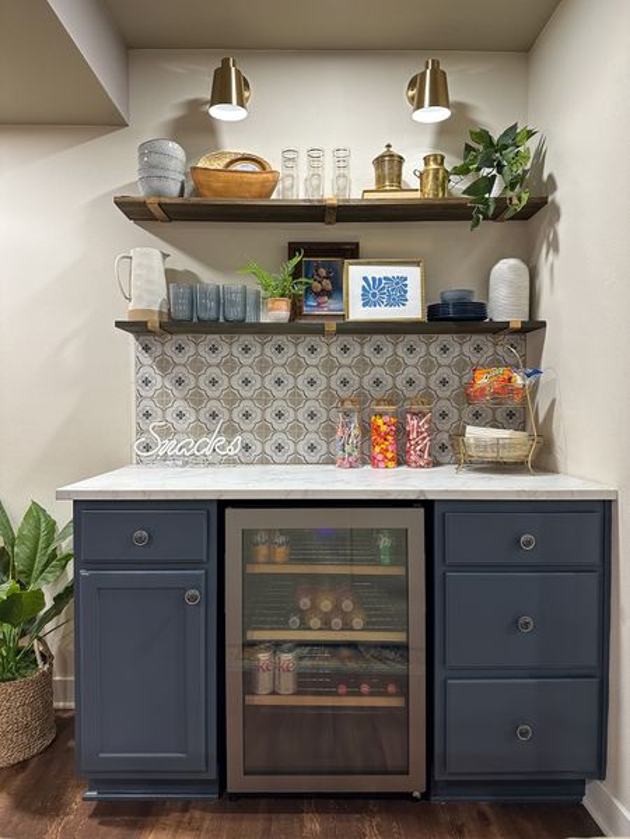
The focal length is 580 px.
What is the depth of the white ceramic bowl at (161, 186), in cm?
226.4
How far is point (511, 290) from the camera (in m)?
2.311
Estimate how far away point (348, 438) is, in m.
2.326
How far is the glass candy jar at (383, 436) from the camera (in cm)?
235.2
